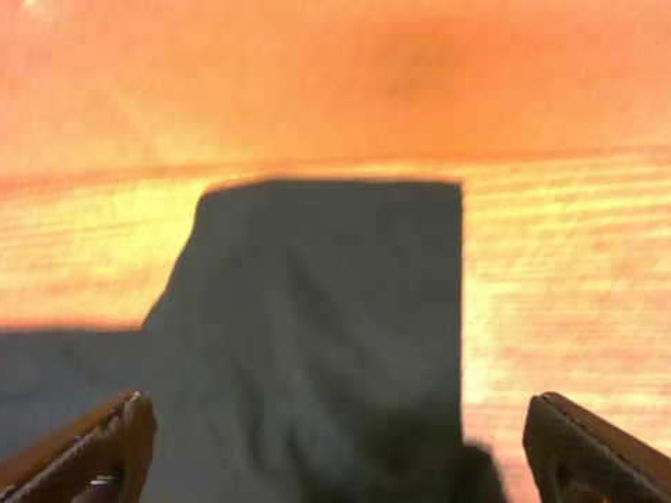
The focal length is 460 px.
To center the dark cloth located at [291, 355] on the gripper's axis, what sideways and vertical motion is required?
Left 2.5 cm, then down 7.9 cm
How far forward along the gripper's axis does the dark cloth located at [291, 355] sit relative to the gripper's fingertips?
Around 12.3 cm
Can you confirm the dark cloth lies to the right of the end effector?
Nope
